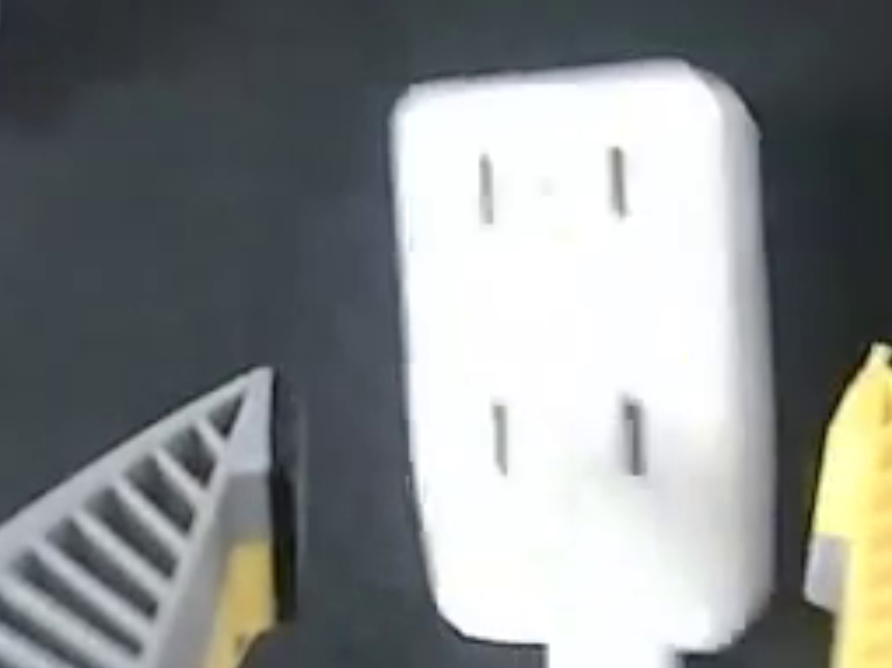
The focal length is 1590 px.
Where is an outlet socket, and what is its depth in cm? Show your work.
Location: (582, 340)
Edges: (406, 431), (769, 407)
Apparent span = sqrt((769 - 406)^2 + (431 - 407)^2) = 364 px
Actual span: about 3.1 cm
Depth = focal length * actual span / apparent span = 1590 * 3.1 / 364 = 13.5 cm
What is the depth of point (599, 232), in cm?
13.4
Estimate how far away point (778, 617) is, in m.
0.148
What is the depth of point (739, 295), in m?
0.131
